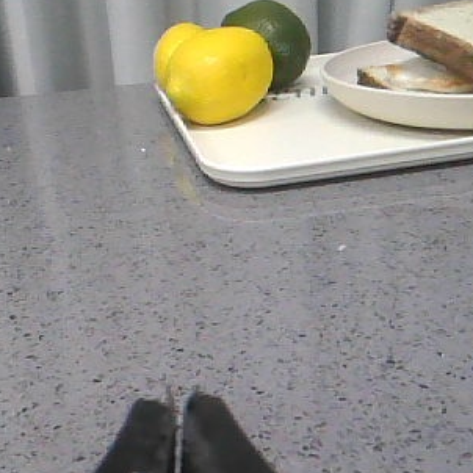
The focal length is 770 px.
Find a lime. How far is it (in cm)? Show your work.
Position in the image: (270, 18)
Edges: (248, 3), (300, 72)
Apparent size = sqrt((300 - 248)^2 + (72 - 3)^2) = 86 px
Real size ≈ 6.8 cm
Distance from the camera = focal length * real size / apparent size = 770 * 6.8 / 86 = 60.9 cm
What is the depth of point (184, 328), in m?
0.293
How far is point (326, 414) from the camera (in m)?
0.239
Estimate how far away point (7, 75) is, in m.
0.705
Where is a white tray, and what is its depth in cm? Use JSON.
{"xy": [301, 135], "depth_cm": 50.0}
